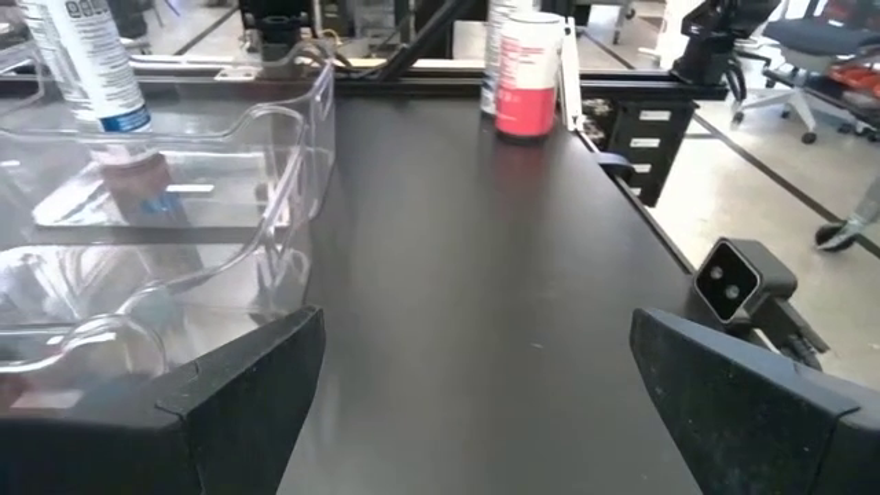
How much farther forward along the approach axis is the can at (532, 32) than the fingertips, in m? Leave out the unit. Answer: 0.400
The can at (532, 32) left of the gripper? Yes or no? Answer: No
by how far is the can at (532, 32) above or below the gripper axis in the wrist cam image
(in m) Answer: up: 0.111
